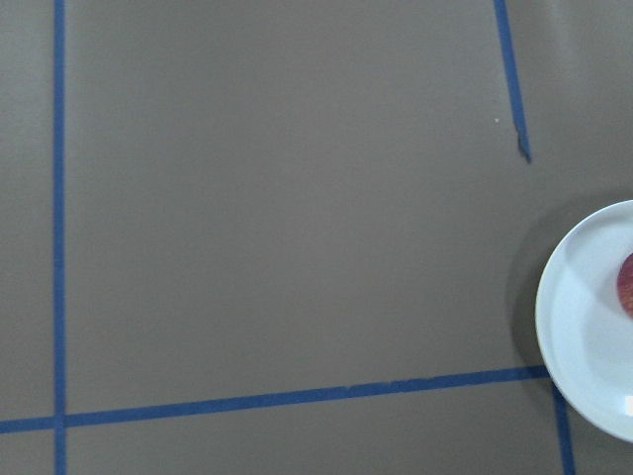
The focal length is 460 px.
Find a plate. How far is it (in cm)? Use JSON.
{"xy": [584, 324], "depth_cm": 37.0}
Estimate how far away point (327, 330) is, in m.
0.38
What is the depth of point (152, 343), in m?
0.38
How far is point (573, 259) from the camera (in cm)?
37.3
